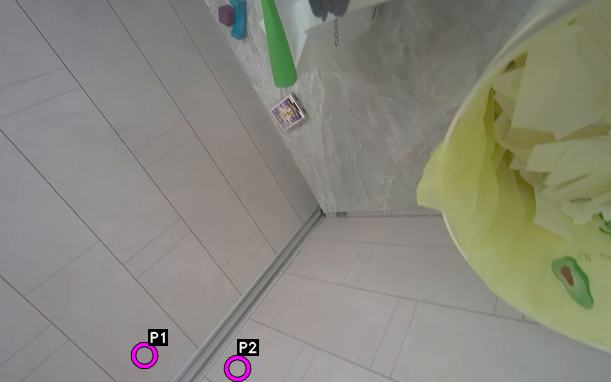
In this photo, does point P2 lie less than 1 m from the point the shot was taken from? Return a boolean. True
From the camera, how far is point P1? Roughly 0.595 m.
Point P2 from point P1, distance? ~0.173 m
